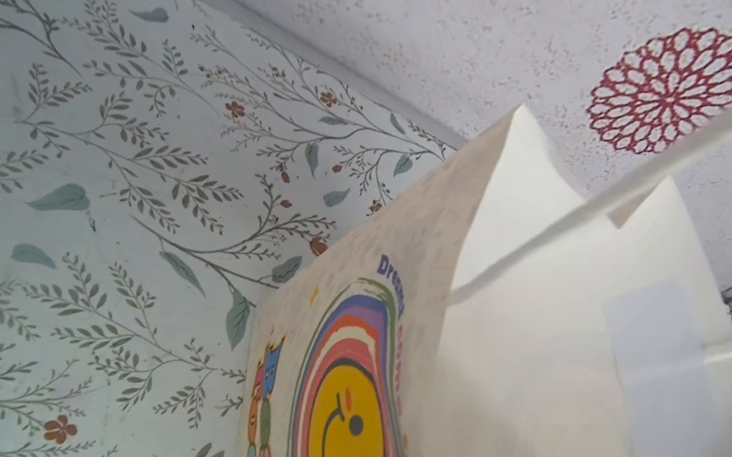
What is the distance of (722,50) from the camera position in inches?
17.26

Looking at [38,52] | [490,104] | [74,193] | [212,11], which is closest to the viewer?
[74,193]

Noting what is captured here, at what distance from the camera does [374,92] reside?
0.52 meters

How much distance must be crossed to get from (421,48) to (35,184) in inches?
13.56

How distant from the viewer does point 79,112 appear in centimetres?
37.0

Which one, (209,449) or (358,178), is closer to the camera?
(209,449)

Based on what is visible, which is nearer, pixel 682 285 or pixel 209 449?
pixel 682 285

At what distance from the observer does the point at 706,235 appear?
2.202ft

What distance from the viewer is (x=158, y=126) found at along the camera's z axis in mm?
392

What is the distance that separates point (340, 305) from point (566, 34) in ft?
1.29

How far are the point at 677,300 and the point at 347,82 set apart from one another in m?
0.39

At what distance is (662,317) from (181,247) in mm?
309

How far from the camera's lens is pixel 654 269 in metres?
0.19

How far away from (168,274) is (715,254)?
77.9 centimetres

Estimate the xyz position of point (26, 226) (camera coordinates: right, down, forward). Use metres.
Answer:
(-0.203, 0.000, 0.329)

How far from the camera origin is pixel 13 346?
302 millimetres

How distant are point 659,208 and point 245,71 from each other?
367 millimetres

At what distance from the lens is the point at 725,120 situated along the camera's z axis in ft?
1.64

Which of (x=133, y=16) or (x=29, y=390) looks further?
(x=133, y=16)

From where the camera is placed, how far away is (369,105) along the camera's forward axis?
0.51 metres

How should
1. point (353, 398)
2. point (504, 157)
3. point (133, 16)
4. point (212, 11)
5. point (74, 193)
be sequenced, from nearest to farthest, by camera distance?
point (504, 157)
point (353, 398)
point (74, 193)
point (133, 16)
point (212, 11)

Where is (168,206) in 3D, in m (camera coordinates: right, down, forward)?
(-0.137, -0.014, 0.372)

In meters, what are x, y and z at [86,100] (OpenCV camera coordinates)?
(-0.191, -0.082, 0.376)
